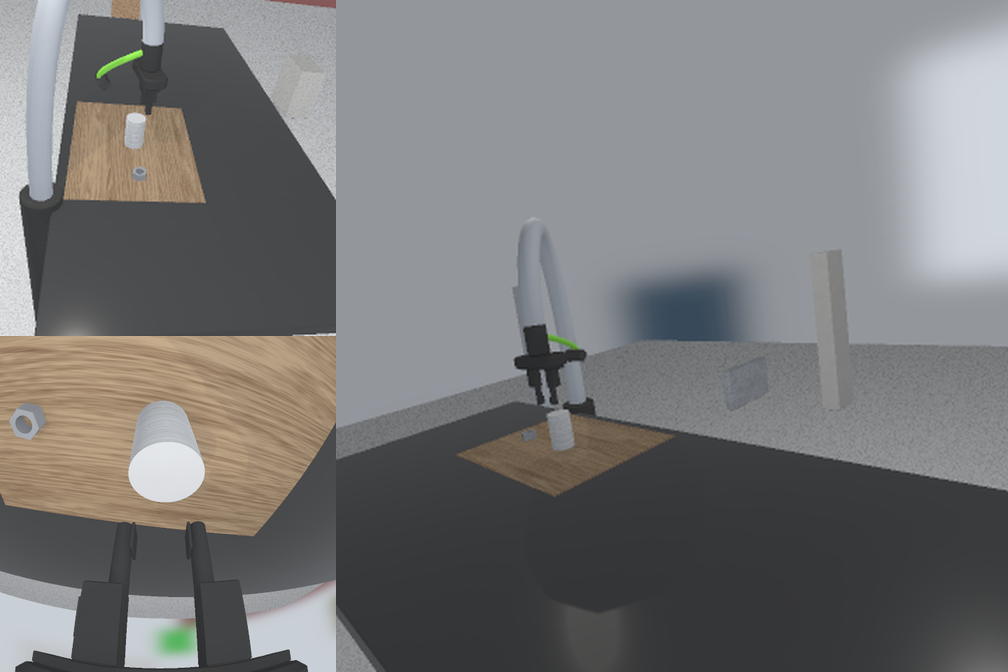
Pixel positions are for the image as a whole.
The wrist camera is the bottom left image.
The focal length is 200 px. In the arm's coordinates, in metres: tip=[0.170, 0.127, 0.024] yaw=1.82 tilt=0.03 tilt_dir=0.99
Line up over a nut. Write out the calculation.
Nut: at (22, 425)
Where the gripper would land: (160, 498)
Error right in the picture ≈ -0.141 m
Error up in the picture ≈ 0.040 m
Picture right, in the arm's axes = (cos(yaw), sin(yaw)) = (cos(1.82), sin(1.82)) = (-0.247, 0.969)
Picture up, in the arm's axes = (-sin(yaw), cos(yaw)) = (-0.969, -0.247)
Move = error right * picture right + error up * picture up = -0.141 * (-0.247, 0.969) + 0.040 * (-0.969, -0.247) = (-0.004, -0.147) m
New position = tip + move = (0.170, 0.127) + (-0.004, -0.147) = (0.166, -0.020) m
Distance to move = sqrt((-0.004)^2 + (-0.147)^2) = 0.147 m
Lined up already (within 0.02 m)? 0.147 >= 0.02, so no
